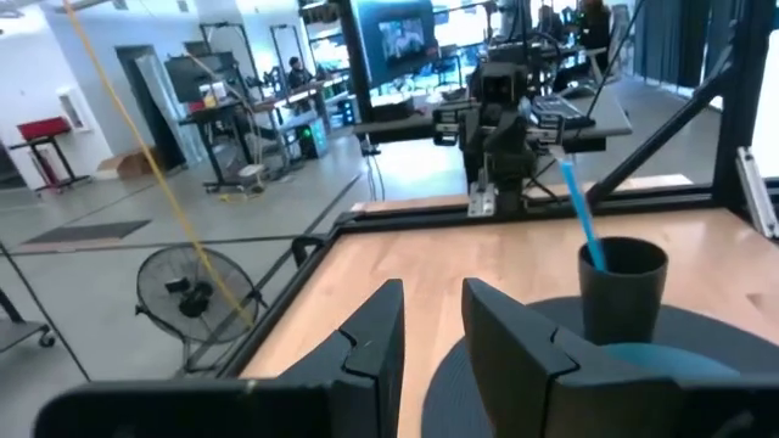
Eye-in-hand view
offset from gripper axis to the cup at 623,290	right 195 mm, down 120 mm
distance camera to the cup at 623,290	350 mm
